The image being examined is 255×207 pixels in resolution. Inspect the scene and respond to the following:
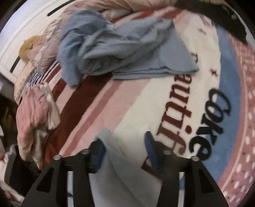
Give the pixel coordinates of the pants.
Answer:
(121,167)

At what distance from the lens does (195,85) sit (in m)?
0.147

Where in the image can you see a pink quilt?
[33, 114]

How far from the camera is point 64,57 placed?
6.75 inches

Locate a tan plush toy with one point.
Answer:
[30,46]

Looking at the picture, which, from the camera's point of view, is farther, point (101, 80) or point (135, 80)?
point (101, 80)

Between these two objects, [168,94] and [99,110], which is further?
[99,110]

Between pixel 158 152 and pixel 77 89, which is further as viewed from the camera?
pixel 77 89

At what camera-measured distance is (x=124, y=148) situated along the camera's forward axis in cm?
14.7

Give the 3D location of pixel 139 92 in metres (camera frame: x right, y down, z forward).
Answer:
(0.025, -0.029, 0.174)

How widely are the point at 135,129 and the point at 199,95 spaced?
5.19 inches

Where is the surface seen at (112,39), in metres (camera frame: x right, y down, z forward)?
(-0.026, -0.136, 0.157)

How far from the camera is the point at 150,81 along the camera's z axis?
176 millimetres

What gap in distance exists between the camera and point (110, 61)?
0.180 m

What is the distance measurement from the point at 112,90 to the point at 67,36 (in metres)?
0.175

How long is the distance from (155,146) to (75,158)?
0.070 metres

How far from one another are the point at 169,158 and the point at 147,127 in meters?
0.085

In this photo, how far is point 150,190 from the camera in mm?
95

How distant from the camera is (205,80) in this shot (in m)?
0.143

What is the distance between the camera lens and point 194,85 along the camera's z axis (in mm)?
148
